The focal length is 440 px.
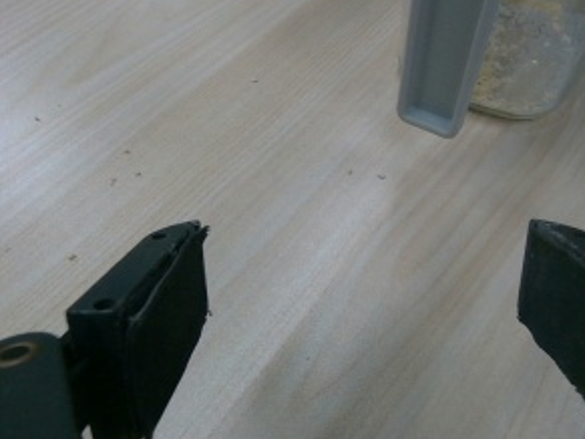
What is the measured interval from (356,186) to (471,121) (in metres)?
0.057

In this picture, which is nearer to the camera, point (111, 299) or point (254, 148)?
point (111, 299)

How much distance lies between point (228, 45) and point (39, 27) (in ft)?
0.349

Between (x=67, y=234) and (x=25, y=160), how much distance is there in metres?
0.047

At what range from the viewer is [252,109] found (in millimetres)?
188

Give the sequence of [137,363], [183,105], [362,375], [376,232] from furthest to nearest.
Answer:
[183,105] > [376,232] > [362,375] > [137,363]

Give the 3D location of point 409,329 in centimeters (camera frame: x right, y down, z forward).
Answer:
(3.6, 3.3, 13.1)

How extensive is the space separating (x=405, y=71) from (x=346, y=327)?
8.1cm

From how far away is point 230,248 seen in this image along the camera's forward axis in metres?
0.153

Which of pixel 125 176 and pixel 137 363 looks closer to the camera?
pixel 137 363

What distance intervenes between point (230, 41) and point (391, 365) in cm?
16.8

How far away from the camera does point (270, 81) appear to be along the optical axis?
0.196 m

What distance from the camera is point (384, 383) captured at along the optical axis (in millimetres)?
123

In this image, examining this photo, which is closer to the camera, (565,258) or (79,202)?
(565,258)

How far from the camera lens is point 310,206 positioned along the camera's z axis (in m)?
0.158

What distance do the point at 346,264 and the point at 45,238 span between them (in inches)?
4.29

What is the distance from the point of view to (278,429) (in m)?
0.121

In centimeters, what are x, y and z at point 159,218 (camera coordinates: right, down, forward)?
(-4.8, 0.0, 16.3)

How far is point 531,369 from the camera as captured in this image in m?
0.120

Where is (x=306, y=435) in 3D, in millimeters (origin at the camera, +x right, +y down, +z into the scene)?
(4, 59, 119)

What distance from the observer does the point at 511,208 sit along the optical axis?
0.485 ft

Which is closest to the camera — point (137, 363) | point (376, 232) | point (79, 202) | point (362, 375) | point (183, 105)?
point (137, 363)

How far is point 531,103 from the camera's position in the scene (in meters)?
0.160
